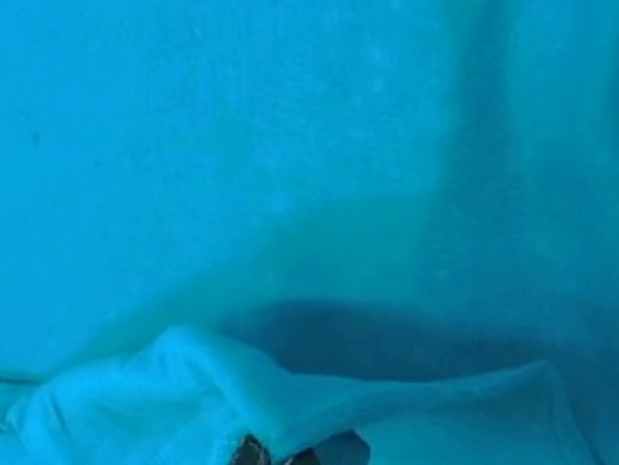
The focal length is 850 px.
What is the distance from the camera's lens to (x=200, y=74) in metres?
0.233

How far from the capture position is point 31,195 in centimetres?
27.8

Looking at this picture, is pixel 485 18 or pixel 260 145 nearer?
pixel 485 18

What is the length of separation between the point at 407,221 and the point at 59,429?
0.489ft

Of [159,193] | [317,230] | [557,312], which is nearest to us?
[557,312]

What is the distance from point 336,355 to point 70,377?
0.343ft

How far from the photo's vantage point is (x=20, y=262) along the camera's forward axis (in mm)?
285

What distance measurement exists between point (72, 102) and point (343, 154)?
0.311 ft

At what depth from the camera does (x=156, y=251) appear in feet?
0.822

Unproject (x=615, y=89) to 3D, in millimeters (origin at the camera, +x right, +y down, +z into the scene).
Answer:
(62, -28, 177)

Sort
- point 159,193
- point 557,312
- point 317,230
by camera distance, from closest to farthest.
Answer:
1. point 557,312
2. point 317,230
3. point 159,193

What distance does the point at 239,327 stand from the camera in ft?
0.781

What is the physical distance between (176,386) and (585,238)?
0.407 ft

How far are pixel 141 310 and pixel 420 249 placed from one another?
3.77 inches

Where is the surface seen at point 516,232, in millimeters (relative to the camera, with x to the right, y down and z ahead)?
(46, 0, 192)

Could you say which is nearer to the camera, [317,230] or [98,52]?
[317,230]

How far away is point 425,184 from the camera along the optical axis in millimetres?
202

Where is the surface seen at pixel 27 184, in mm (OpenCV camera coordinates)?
(-92, -15, 277)

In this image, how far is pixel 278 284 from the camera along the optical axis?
229mm

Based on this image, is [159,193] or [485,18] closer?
[485,18]

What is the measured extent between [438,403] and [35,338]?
152mm

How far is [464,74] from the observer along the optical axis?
19.4 cm

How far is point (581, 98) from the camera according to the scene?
181mm
